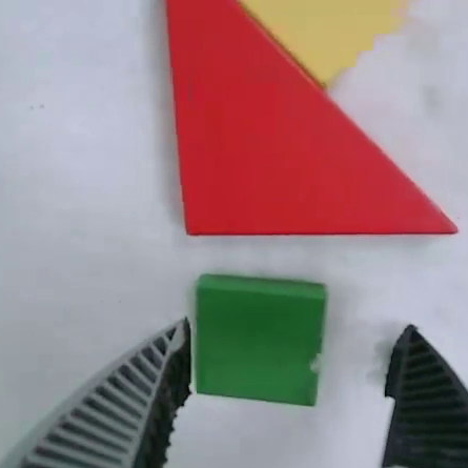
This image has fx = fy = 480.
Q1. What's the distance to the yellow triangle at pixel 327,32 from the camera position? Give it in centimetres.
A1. Approx. 10.1 centimetres.

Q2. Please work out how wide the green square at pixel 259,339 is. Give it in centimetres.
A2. Approx. 3.5 centimetres.

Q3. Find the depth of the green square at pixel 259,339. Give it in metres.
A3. Approx. 0.130 metres.

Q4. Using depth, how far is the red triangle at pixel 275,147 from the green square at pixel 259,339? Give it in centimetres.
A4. Approx. 5.2 centimetres.

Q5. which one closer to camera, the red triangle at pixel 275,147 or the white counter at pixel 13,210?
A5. The red triangle.

